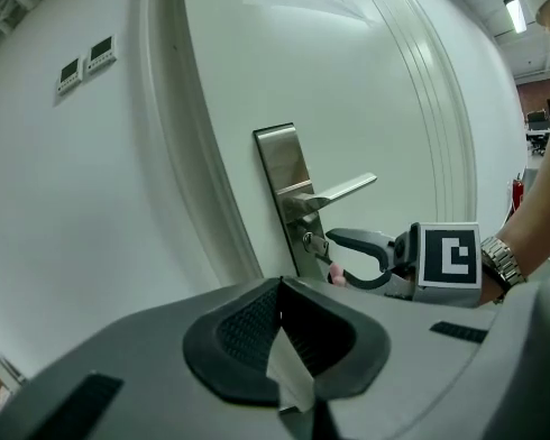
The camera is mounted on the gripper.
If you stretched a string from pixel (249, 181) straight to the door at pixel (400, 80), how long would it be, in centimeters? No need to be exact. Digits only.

48

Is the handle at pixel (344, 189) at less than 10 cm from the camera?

No.

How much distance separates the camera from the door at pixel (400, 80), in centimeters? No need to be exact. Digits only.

29

